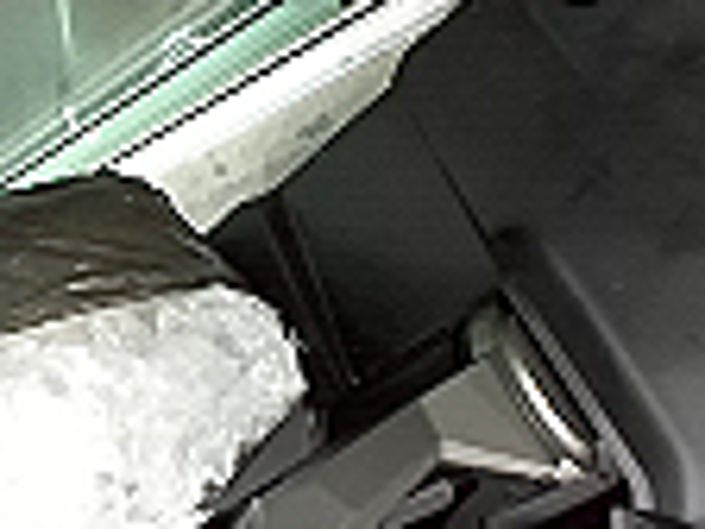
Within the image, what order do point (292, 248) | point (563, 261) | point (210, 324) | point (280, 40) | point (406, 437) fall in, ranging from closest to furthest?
1. point (406, 437)
2. point (210, 324)
3. point (563, 261)
4. point (292, 248)
5. point (280, 40)

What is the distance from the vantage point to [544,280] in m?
0.459

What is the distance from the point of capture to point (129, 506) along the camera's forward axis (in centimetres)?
29.5

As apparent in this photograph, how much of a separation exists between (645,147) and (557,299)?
0.136 metres

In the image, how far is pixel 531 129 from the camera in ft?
1.551

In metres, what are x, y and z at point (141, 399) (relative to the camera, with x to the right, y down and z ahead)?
(-0.117, 0.075, 0.319)

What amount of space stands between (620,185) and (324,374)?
305 millimetres

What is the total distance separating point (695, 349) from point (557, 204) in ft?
0.488

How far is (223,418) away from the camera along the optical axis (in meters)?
0.346

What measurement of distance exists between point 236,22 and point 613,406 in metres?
0.655

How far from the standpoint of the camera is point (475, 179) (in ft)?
1.616

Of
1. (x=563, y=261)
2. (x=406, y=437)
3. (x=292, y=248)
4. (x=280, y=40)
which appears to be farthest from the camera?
(x=280, y=40)

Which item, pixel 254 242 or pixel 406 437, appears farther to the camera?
pixel 254 242

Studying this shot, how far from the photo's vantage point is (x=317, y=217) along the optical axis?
0.593m

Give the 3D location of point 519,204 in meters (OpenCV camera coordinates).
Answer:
(0.141, -0.050, 0.477)

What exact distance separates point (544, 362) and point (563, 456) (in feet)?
0.209

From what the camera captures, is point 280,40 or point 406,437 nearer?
point 406,437

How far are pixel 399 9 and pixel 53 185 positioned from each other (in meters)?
0.495

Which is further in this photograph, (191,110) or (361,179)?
(191,110)

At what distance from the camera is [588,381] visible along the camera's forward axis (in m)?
0.436

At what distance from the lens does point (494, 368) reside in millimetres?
363

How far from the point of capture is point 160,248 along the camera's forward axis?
39.3 centimetres

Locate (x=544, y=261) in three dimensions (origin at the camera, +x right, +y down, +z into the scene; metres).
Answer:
(0.157, -0.002, 0.462)
